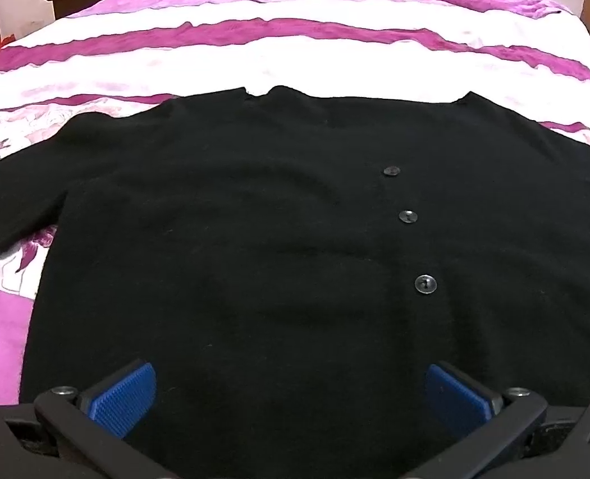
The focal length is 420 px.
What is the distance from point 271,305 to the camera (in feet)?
0.70

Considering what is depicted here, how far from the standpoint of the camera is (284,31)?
623 mm

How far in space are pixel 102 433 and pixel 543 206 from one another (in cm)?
32.1

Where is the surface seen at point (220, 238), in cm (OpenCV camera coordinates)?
(-4.4, -0.1, 24.6)

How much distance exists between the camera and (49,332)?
0.600 ft

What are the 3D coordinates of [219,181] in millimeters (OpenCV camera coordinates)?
(-52, -41, 286)

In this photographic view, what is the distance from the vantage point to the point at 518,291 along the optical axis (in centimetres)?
22.1

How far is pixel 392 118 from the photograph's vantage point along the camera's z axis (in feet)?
1.25

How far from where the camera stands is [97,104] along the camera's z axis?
404 millimetres

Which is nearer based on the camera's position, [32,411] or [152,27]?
[32,411]

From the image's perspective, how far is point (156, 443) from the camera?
0.16 metres

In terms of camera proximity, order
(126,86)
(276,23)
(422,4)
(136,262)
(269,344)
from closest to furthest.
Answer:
(269,344) → (136,262) → (126,86) → (276,23) → (422,4)

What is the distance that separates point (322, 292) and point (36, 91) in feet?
1.53

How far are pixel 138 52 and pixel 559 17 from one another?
3.151 ft

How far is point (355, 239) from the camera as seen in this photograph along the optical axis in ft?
0.81

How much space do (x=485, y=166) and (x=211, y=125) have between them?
0.24 m

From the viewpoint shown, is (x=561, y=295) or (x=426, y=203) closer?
(x=561, y=295)

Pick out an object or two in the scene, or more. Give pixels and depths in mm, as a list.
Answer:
- purple floral bedspread (236, 45): 551 mm
